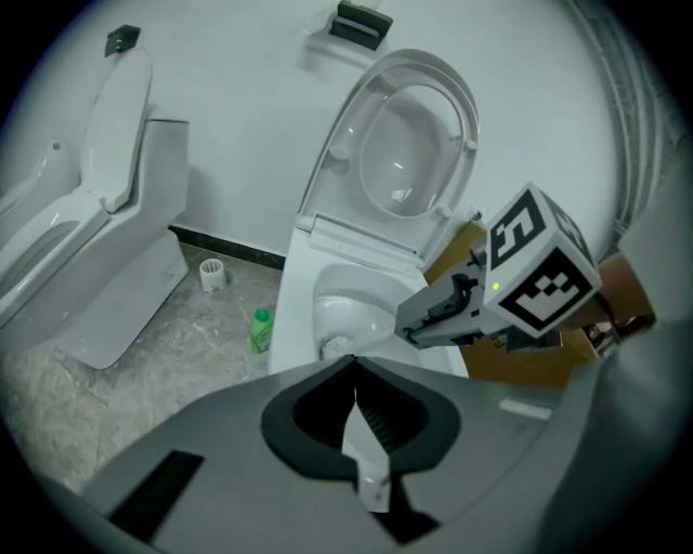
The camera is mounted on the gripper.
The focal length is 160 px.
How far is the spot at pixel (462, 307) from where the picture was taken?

It's about 14.6 cm away.

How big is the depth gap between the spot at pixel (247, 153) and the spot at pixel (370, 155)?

Roughly 14.0 cm farther from the camera.

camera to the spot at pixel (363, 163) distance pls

The spot at pixel (363, 163) sits about 33.4 cm away.

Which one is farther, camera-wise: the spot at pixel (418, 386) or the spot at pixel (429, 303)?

It would be the spot at pixel (429, 303).

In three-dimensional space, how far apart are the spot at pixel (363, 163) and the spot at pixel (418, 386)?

About 41.3 cm apart.

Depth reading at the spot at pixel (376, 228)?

About 39.9 cm from the camera.

